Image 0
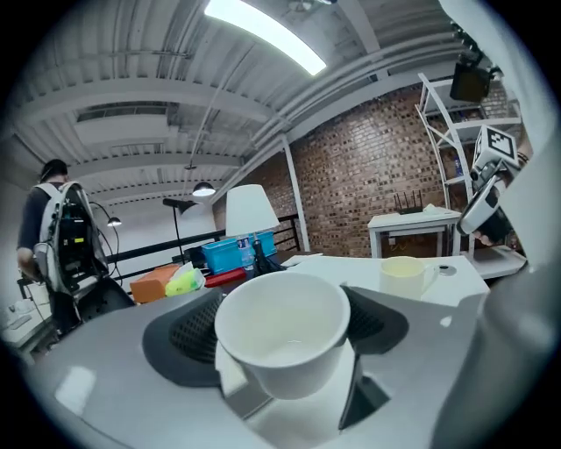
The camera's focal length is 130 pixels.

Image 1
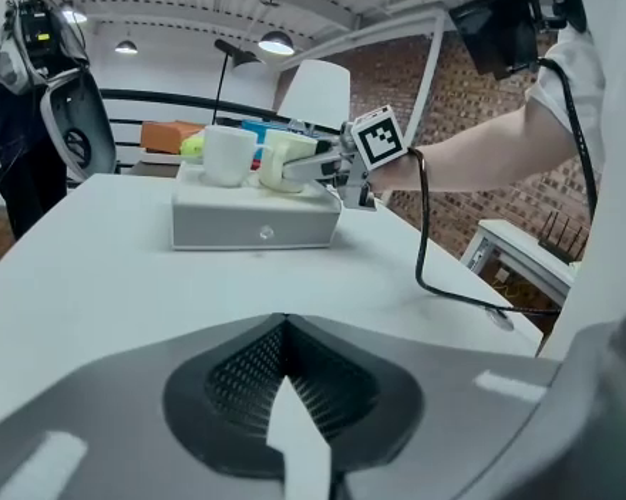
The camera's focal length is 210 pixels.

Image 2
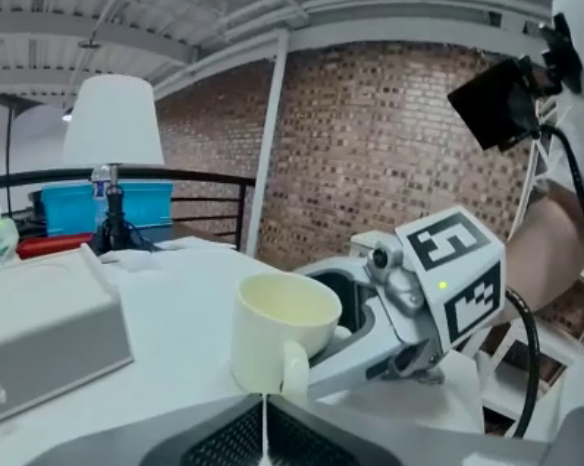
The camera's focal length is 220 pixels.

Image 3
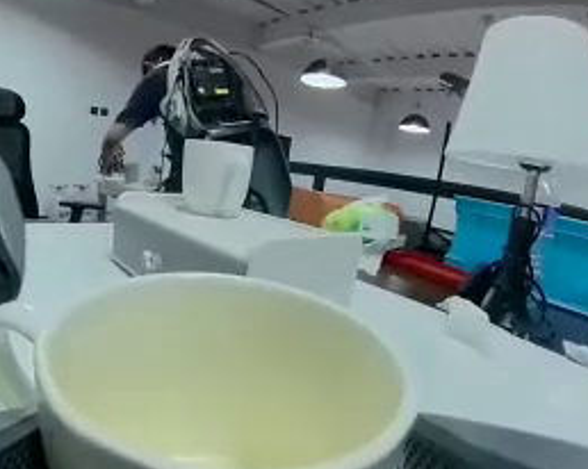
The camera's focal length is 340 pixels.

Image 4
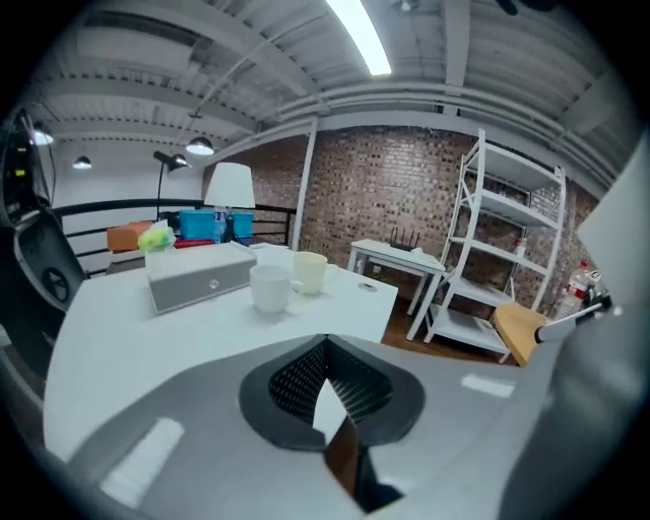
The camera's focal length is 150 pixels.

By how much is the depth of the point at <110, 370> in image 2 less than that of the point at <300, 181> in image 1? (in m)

0.19 m

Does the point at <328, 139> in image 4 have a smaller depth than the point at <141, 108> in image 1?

Yes

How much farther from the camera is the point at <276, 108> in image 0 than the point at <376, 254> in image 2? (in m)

1.84 m

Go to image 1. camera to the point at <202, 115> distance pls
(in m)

3.76 m

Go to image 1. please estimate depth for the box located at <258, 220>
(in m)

0.27 m

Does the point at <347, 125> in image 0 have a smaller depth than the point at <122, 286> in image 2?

No

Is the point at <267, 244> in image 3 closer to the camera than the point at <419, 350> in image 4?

Yes

